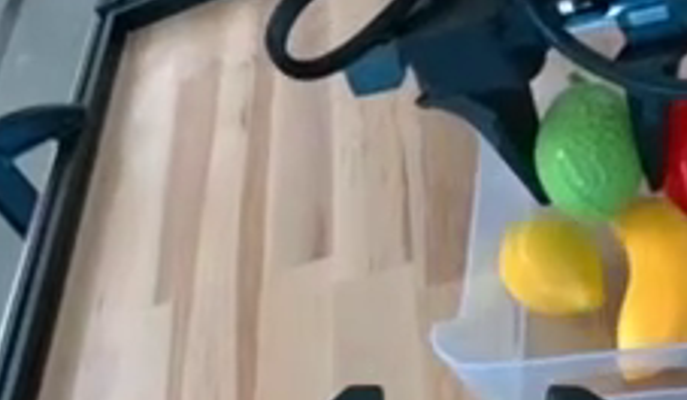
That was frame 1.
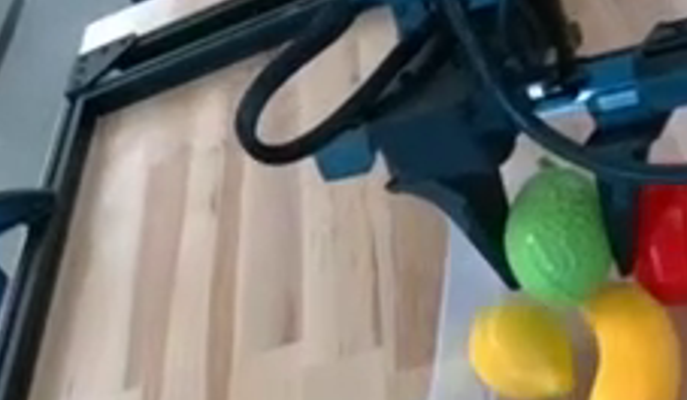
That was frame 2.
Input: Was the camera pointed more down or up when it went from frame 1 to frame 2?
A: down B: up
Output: B
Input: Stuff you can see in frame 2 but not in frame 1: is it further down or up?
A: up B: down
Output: A
